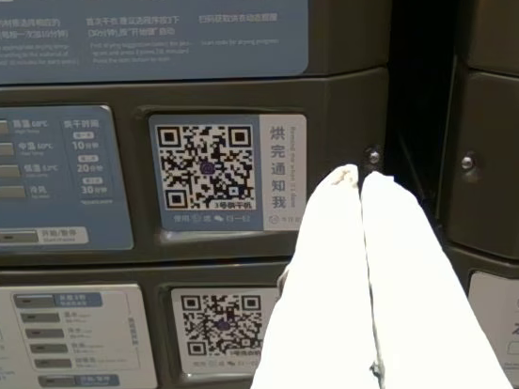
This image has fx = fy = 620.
Operator: If the gripper fingers can only open to 35 mm, is the QR sticker narrow enough to fit between them? (Y/N)
Robot: N.
Operator: To bring the QR sticker over to the QR code label, does the robot need to move it down or up in the image?
Robot: down
